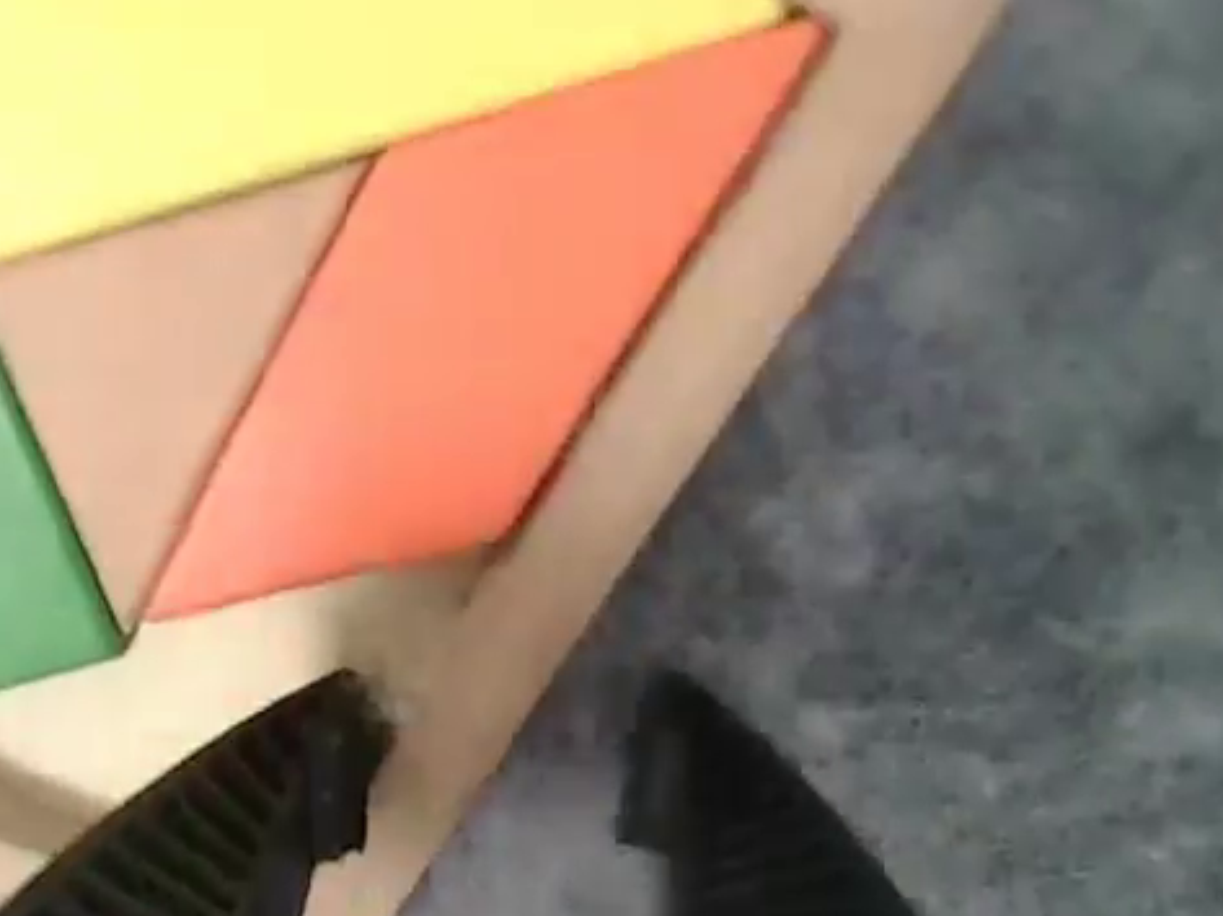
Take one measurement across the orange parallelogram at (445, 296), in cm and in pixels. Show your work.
Actual size ≈ 2.7 cm
Opposite edges: (339, 227), (597, 396)
Size in the image = √((597 − 339)² + (396 − 227)²) = 308 px
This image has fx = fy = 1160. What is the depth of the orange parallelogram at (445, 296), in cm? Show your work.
Distance = focal length × actual size ÷ size in the image = 1160 × 2.7 ÷ 308 = 10.2 cm
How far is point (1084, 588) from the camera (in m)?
0.116
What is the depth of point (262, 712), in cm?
11.5
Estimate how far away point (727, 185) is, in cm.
9.9
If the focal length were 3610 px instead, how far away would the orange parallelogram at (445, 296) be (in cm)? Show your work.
Distance = focal length × actual size ÷ size in the image = 3610 × 2.7 ÷ 308 = 31.6 cm
